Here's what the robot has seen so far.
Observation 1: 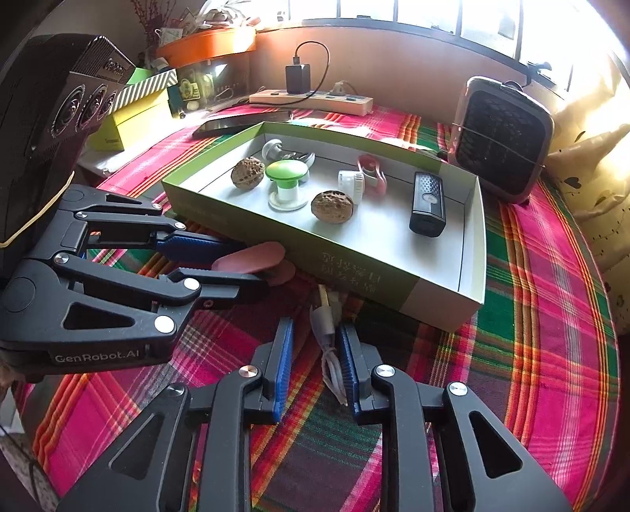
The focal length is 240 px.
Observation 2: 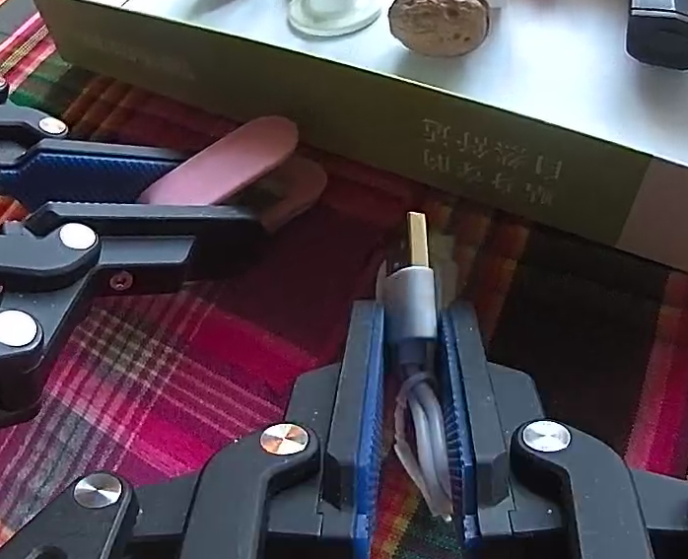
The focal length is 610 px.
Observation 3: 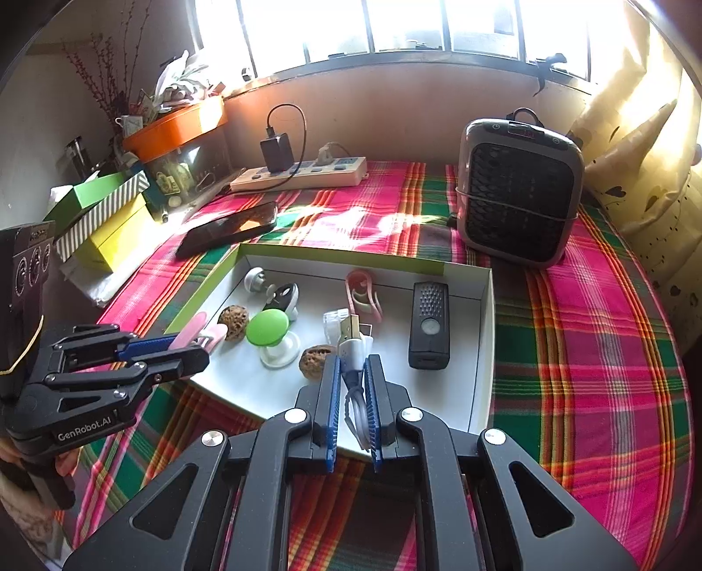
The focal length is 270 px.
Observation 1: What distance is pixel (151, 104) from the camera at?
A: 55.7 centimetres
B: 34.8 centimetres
B
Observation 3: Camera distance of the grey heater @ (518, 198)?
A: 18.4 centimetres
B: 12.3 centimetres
A
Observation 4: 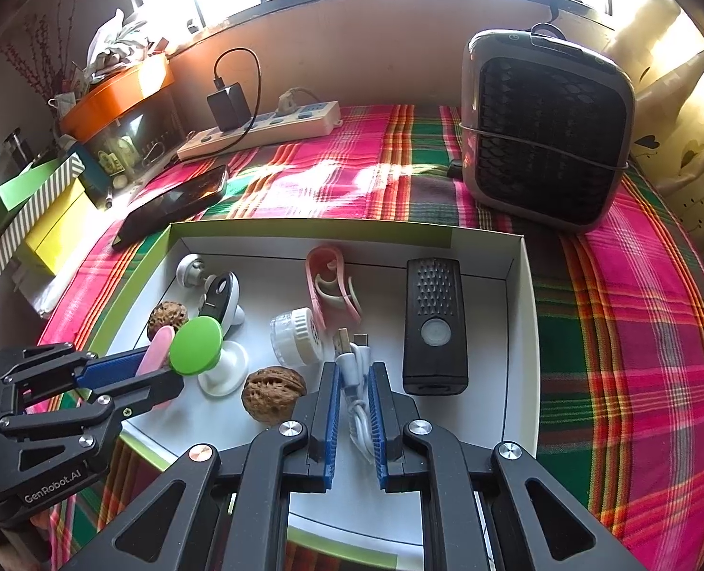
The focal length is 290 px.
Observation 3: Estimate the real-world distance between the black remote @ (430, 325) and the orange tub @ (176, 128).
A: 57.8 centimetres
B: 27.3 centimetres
A
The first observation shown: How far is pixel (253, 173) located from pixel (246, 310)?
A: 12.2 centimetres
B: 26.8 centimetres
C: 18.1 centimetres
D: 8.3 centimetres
A
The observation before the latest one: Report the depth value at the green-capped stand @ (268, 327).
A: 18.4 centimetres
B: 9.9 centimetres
A
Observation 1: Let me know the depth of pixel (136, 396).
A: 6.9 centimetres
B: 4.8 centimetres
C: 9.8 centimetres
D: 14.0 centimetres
C
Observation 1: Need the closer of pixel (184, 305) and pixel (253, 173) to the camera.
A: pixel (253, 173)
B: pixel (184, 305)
B
